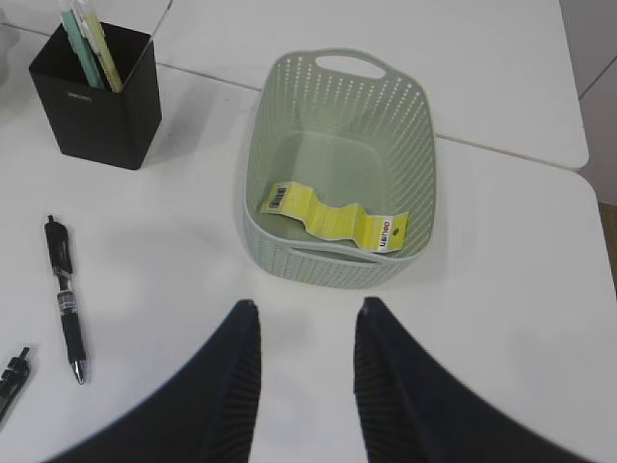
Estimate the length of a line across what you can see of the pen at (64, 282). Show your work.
True span ≈ 13.7 cm
Edges: (54, 221), (83, 383)
Span in pixels = √((83 - 54)² + (383 - 221)²) = 165 px
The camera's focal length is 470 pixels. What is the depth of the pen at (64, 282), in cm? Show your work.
Depth = focal length × true span / span in pixels = 470 × 13.7 / 165 = 39.0 cm
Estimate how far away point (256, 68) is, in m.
0.55
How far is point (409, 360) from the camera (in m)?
0.09
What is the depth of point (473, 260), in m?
0.46
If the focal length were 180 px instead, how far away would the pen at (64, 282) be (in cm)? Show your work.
Depth = focal length × true span / span in pixels = 180 × 13.7 / 165 = 14.9 cm
